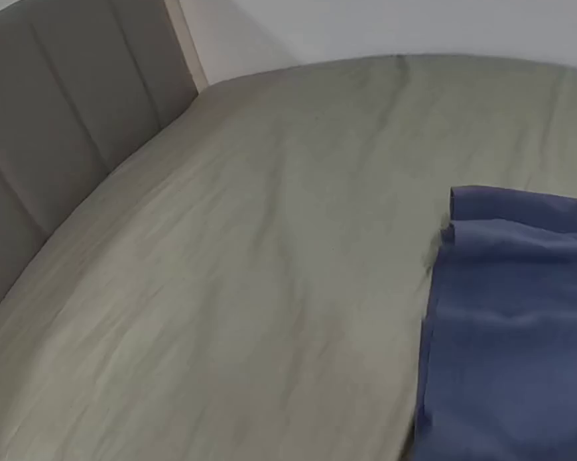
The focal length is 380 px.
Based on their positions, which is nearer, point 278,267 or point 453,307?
point 453,307

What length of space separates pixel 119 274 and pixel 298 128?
266 millimetres

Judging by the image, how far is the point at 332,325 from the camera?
0.731 ft

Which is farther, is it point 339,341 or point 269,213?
point 269,213

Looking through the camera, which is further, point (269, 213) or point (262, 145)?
point (262, 145)

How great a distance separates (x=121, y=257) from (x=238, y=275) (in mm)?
160

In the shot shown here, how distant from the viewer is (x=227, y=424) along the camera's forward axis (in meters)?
0.193

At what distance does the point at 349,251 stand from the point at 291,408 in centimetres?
12.2

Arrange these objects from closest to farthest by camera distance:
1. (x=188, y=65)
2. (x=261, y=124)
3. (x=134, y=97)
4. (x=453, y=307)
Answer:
(x=453, y=307)
(x=261, y=124)
(x=134, y=97)
(x=188, y=65)

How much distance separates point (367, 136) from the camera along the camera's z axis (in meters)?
0.406

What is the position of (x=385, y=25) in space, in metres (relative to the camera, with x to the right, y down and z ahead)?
(0.151, -0.396, 0.649)

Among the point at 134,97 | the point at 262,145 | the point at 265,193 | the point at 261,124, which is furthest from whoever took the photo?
the point at 134,97

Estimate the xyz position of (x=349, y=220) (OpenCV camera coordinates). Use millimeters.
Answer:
(47, -9, 297)

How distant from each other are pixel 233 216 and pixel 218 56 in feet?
2.009

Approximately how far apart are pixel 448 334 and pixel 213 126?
1.638 feet

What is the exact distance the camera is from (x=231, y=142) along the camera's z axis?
50.0 cm

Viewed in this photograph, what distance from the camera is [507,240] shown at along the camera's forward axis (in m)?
0.214

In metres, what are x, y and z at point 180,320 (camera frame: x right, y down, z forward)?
(-0.081, 0.062, 0.271)

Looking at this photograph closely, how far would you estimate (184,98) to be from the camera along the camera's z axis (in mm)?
782

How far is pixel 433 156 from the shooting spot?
0.342 metres

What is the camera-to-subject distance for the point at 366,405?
0.176 m

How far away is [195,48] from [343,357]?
825 millimetres

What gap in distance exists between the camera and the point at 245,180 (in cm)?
40.1
